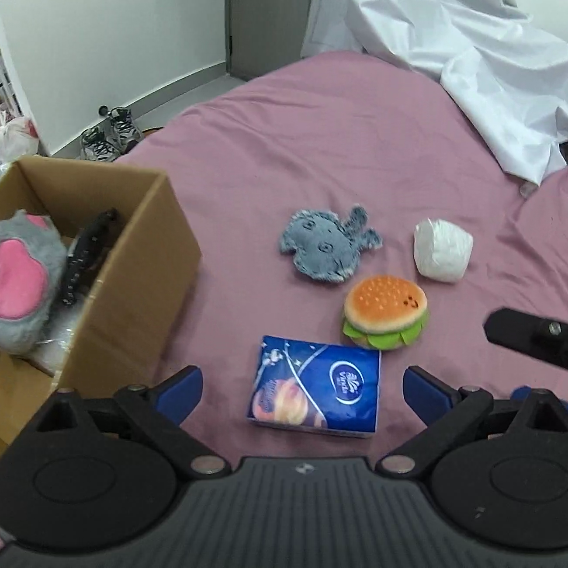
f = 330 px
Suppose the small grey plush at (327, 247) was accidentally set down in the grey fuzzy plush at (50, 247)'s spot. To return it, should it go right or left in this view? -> Right
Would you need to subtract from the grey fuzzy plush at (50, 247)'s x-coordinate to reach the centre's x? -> No
